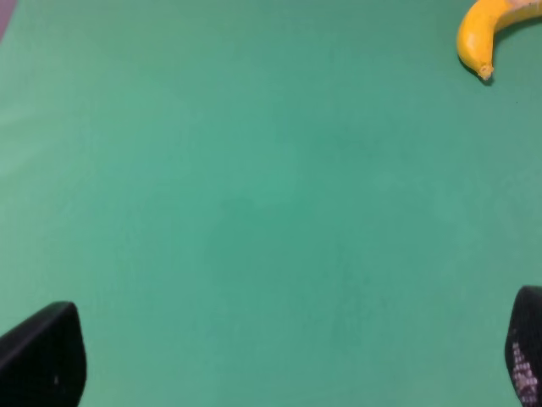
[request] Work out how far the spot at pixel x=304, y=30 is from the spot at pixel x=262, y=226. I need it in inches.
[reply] Roughly 9.1 inches.
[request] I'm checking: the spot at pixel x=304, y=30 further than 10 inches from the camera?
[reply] Yes.
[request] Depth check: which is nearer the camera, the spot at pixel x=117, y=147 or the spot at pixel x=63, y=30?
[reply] The spot at pixel x=117, y=147.
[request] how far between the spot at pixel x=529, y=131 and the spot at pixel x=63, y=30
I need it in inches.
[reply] Roughly 17.6 inches.
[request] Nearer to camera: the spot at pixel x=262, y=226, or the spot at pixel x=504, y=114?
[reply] The spot at pixel x=262, y=226.
